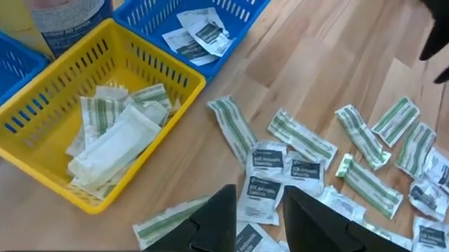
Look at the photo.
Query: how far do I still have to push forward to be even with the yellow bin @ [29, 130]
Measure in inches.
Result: 5.2
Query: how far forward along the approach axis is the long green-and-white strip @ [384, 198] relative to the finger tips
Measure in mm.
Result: 188
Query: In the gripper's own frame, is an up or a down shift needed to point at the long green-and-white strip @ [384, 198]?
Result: down
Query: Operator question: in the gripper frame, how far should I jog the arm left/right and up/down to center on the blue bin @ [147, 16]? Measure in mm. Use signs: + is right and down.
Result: (-110, -96)
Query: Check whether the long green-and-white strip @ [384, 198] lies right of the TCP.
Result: Yes.
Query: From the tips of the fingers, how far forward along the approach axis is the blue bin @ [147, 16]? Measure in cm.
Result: 23.7
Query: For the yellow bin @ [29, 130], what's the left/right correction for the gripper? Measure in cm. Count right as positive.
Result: -19.3
